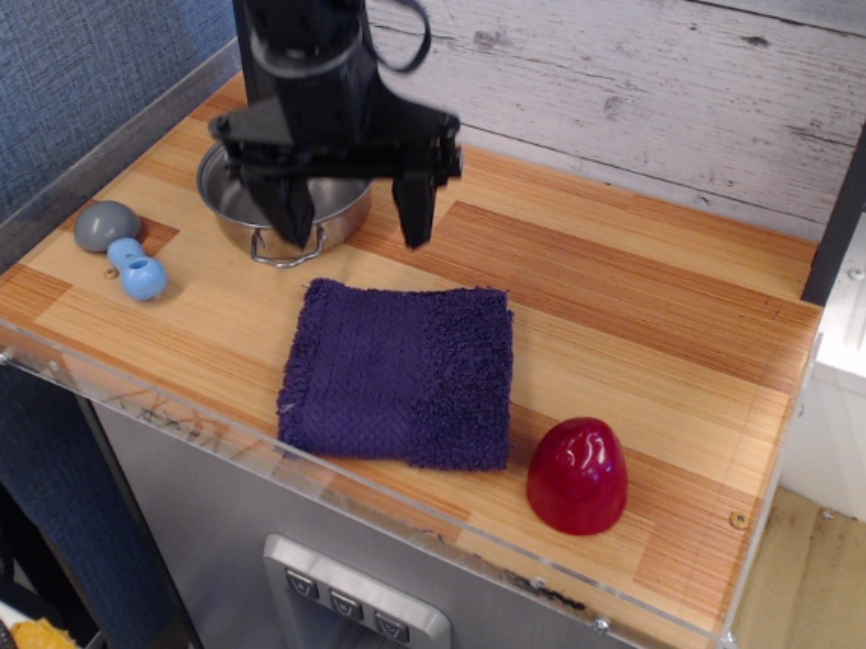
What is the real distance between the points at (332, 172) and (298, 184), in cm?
3.1
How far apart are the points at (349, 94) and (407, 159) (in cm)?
4.1
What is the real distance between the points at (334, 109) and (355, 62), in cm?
1.9
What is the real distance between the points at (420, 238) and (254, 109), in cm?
8.9
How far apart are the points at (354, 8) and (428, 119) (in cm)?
6.1
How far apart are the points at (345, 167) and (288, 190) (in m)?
0.03
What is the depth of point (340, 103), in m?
0.34
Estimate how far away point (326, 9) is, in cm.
31.1
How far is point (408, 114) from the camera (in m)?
0.37
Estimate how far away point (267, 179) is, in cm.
37.9
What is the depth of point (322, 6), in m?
0.31
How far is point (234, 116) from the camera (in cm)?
37.7
